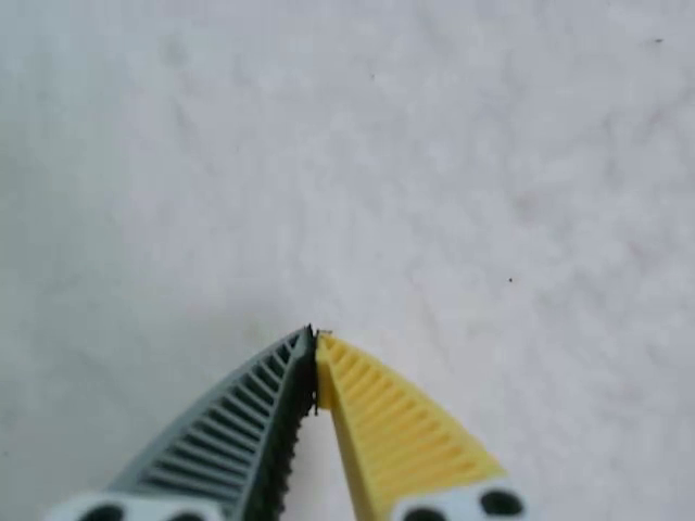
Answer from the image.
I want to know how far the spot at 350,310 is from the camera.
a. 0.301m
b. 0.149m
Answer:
b.
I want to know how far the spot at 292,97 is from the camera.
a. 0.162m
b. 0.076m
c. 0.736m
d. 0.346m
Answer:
a.
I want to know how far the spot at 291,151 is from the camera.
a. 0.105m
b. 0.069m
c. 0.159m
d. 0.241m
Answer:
c.
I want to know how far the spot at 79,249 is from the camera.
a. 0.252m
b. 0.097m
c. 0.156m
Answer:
c.
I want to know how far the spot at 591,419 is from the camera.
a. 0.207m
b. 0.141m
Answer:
b.
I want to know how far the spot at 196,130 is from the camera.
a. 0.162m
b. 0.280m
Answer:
a.
